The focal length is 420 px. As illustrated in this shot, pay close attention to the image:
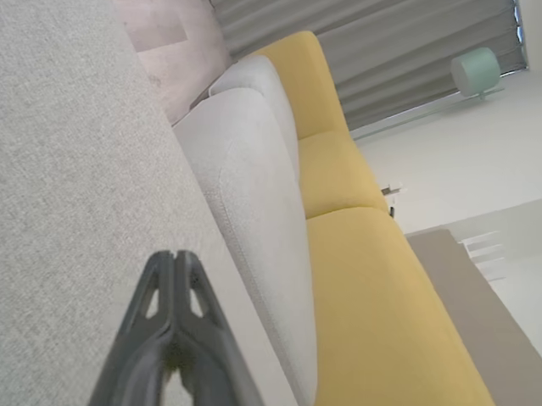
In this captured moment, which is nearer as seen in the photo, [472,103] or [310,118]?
[310,118]

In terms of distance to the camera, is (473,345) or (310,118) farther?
(310,118)

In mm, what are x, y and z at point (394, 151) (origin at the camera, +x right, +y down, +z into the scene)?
(787, -335, 3006)

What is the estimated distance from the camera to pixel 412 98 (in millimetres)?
3664

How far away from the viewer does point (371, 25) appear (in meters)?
3.456

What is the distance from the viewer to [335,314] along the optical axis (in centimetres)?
118.5

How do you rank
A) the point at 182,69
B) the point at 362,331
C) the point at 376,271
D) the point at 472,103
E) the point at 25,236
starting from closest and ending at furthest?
1. the point at 25,236
2. the point at 362,331
3. the point at 376,271
4. the point at 182,69
5. the point at 472,103

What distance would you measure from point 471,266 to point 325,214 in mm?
559

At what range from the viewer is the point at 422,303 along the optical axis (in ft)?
3.863

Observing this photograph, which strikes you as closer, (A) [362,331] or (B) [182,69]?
(A) [362,331]

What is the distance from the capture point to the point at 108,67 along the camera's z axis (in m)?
0.310

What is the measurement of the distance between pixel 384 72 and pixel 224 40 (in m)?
1.286

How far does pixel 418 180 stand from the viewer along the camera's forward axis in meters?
2.510

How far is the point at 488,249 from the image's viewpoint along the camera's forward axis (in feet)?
6.588

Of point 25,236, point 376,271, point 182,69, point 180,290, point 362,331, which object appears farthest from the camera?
point 182,69

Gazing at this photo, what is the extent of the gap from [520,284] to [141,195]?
79.43 inches

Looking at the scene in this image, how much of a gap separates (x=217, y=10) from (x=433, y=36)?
163.7 centimetres

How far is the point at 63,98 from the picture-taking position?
23.0 cm

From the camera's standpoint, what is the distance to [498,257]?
202.6 cm

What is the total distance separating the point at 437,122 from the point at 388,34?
0.810m

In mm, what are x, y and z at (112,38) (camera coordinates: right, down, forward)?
(-135, -143, 344)

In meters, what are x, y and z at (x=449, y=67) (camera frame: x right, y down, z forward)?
(1.324, -1.027, 3.582)

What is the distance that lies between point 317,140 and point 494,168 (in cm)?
91.7
